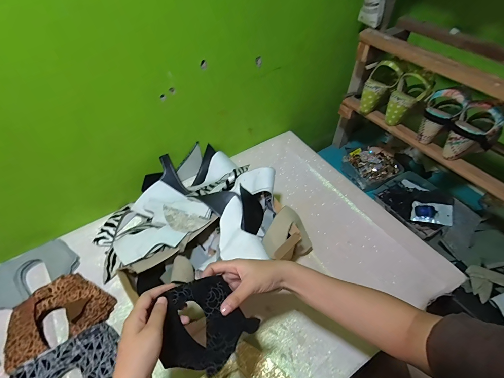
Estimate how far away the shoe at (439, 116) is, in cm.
64.2
